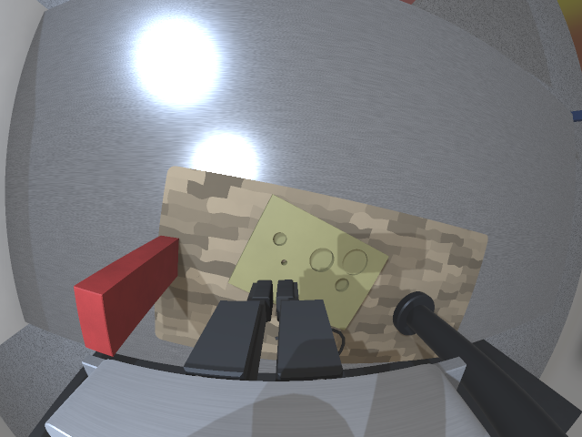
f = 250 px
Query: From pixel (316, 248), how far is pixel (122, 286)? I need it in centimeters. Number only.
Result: 27.0
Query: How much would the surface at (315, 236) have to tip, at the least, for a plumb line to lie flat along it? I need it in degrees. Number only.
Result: 90
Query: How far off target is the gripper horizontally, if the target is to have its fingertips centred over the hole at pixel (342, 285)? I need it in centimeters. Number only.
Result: 15.1
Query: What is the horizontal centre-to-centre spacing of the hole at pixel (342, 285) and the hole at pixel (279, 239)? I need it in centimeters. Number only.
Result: 12.6
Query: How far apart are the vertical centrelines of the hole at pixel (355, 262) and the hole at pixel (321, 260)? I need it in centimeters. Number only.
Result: 5.5
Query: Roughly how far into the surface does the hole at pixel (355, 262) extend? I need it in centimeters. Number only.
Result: 0.5
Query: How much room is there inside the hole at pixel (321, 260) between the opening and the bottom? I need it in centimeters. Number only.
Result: 1.2
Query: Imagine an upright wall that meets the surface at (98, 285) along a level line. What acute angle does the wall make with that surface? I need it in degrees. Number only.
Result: 0
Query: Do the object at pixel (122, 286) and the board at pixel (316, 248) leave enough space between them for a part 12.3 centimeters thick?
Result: No.
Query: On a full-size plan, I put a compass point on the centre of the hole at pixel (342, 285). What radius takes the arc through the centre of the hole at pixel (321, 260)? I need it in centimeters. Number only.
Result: 5.6
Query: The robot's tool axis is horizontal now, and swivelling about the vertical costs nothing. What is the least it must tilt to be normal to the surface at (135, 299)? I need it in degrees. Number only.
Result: 0
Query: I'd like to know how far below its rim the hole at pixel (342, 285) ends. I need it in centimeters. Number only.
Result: 1.0
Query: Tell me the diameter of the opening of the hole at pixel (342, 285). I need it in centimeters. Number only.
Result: 2.4
